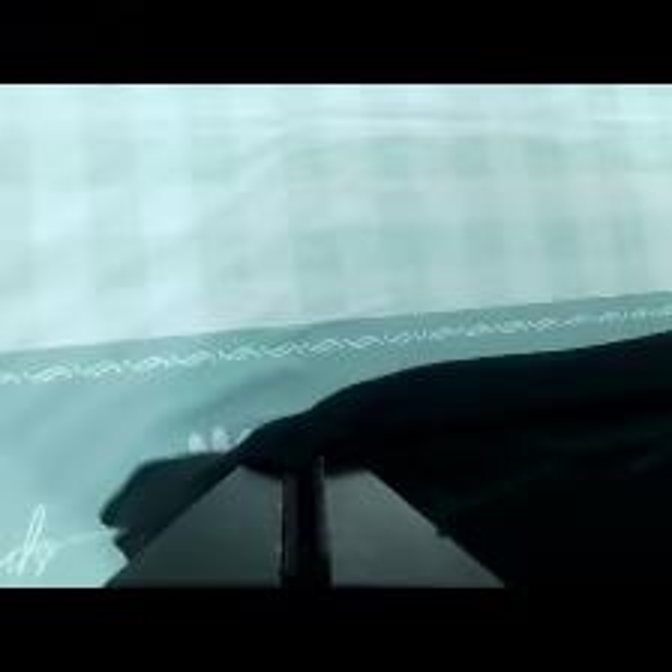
The camera is separated from the surface at 94,307 by 519 millimetres.
In this image, the depth of the surface at 52,214 is roughly 522 millimetres.
Measured in 3D, the distance from the surface at 565,208 to the surface at 115,301 is 407 millimetres.
Seen from the camera, the surface at 565,208 lies further off than the surface at 22,220 by about 140 millimetres.
The depth gap between the surface at 115,301 and the farther surface at 448,202 is 96 millimetres.
